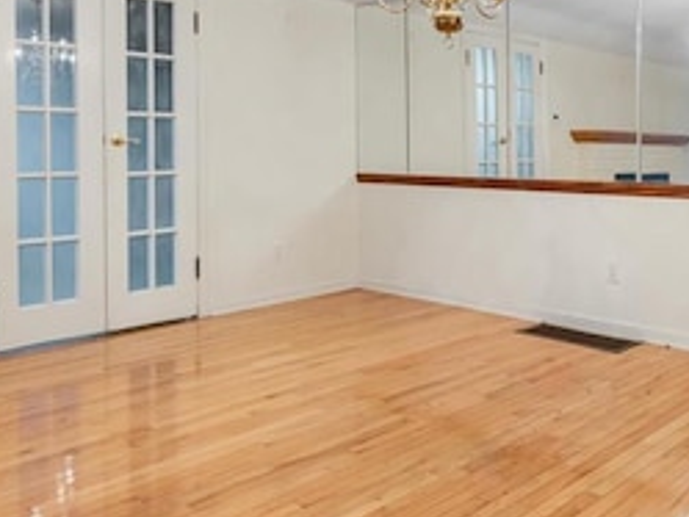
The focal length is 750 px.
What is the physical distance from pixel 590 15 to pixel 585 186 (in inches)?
44.5

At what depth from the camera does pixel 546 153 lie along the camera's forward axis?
479 centimetres

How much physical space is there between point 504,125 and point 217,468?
3.14 m

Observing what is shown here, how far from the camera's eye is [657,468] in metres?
2.59

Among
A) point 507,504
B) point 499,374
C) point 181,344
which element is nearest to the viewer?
point 507,504

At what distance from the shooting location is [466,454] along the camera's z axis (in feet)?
9.43

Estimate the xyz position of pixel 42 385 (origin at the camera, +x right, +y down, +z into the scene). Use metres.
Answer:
(-1.35, 0.56, 4.20)

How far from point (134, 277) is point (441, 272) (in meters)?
1.98

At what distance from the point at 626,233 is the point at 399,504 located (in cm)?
242

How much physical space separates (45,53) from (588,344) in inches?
139

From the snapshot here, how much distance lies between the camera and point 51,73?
4.79 m

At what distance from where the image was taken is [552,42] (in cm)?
481

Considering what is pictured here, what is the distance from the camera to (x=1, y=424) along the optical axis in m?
3.69

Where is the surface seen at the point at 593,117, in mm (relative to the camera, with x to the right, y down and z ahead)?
(1563, -882, 4452)

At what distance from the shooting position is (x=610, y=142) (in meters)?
4.36

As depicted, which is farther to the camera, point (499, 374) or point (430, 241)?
point (430, 241)

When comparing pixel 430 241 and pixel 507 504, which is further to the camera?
pixel 430 241

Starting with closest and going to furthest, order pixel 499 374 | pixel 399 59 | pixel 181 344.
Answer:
pixel 499 374, pixel 181 344, pixel 399 59

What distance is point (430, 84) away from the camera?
5.61 m

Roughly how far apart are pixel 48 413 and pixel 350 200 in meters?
2.94

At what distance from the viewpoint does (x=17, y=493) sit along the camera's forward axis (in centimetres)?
297

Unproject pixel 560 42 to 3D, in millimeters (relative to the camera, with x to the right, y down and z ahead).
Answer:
(1445, -1452, 4756)
